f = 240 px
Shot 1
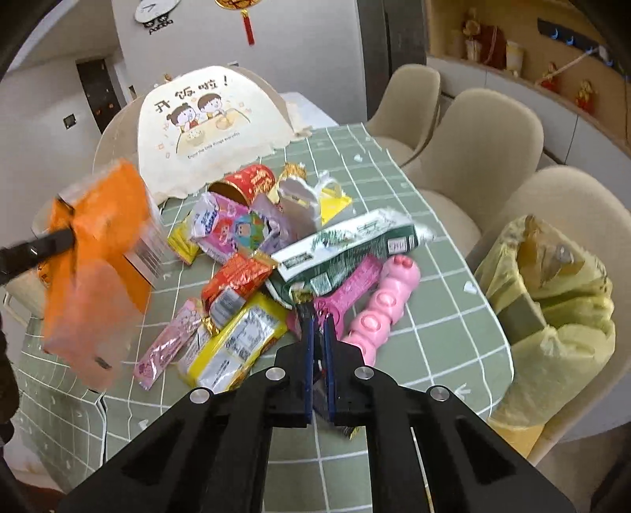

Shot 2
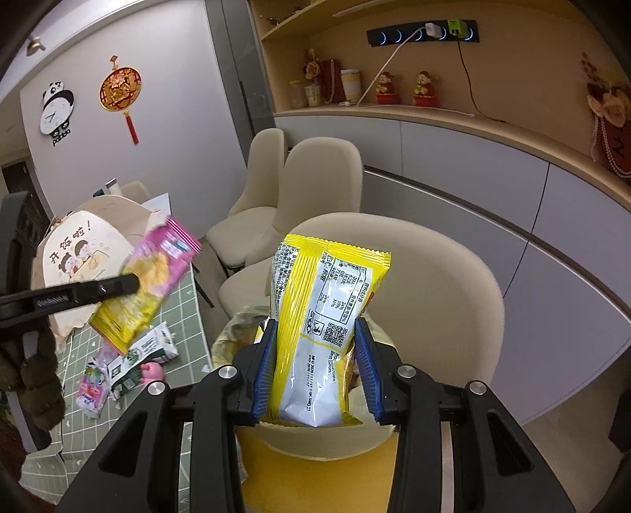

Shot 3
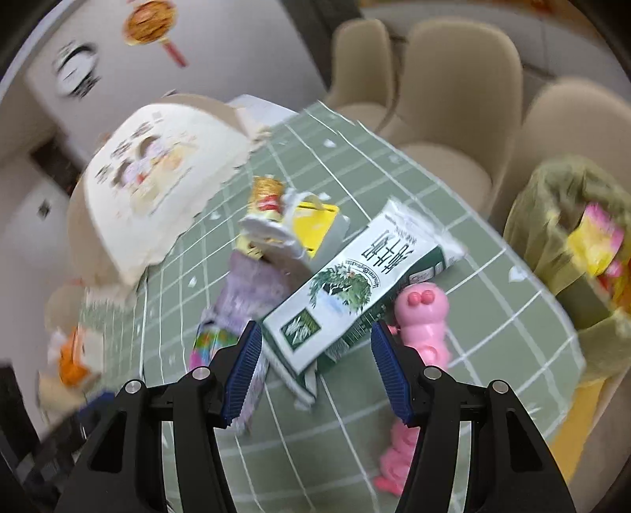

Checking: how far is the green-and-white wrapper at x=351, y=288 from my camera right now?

16.9 centimetres

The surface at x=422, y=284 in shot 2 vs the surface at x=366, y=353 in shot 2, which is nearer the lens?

The surface at x=366, y=353 in shot 2

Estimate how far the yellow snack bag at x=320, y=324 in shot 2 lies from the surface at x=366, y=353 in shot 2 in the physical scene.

2.9 centimetres

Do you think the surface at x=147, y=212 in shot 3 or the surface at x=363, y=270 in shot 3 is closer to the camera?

The surface at x=363, y=270 in shot 3

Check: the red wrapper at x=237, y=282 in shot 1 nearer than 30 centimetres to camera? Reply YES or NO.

YES

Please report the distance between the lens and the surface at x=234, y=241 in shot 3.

29.6 centimetres

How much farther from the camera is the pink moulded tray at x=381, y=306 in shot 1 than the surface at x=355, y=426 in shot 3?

4.8 centimetres

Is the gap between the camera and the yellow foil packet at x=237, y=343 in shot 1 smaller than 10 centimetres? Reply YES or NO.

NO

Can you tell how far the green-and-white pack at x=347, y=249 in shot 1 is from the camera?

21.0 centimetres

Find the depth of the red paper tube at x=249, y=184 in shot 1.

28.6 centimetres

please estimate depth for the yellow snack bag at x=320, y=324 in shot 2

11.3 centimetres

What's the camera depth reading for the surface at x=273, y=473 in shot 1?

13.6 centimetres

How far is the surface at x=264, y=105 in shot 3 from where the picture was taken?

57.8 centimetres

